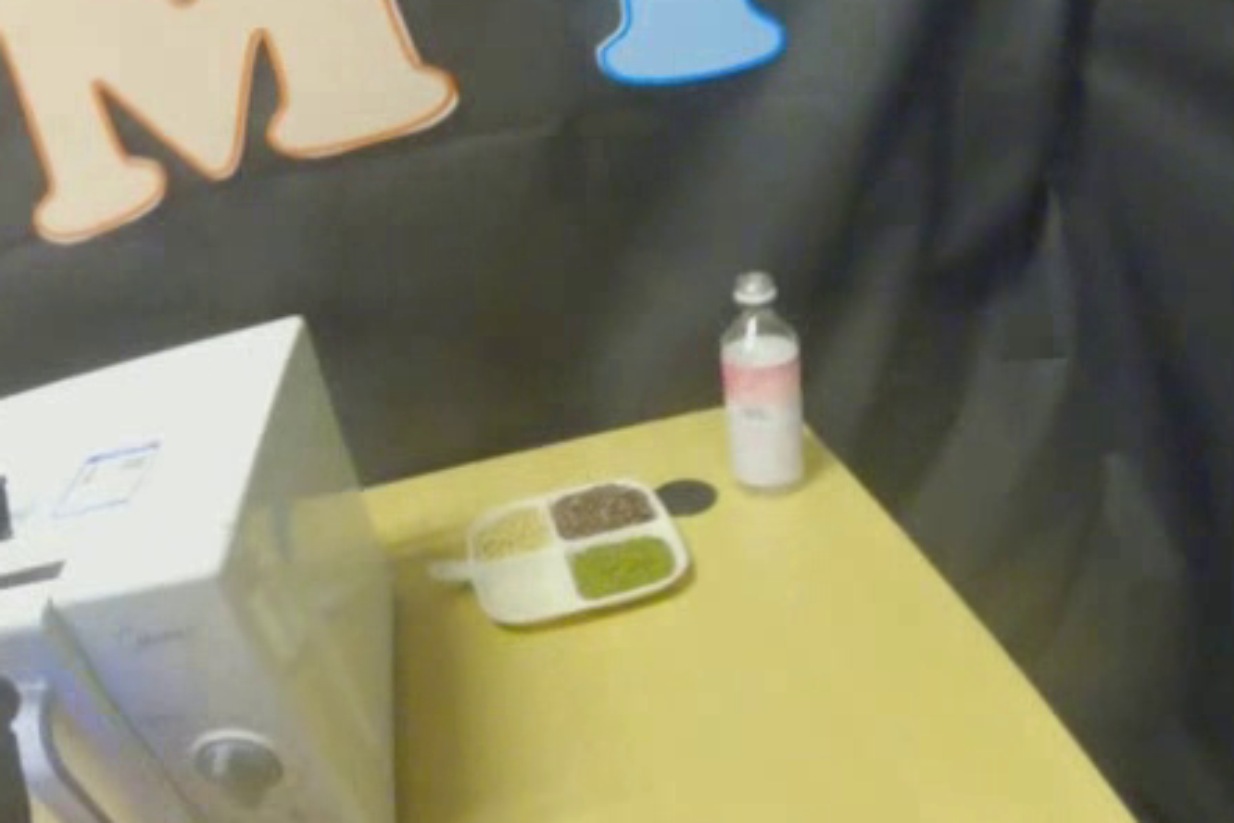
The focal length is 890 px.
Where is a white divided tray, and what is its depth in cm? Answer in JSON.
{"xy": [571, 546], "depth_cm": 69.6}
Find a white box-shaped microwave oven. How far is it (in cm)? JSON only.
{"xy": [184, 596], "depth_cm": 33.7}
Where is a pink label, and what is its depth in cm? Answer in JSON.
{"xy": [762, 390], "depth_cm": 65.0}
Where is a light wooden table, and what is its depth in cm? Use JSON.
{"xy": [799, 738], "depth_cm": 49.0}
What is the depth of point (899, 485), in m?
0.907
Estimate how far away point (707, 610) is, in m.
0.605
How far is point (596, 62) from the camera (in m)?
0.622
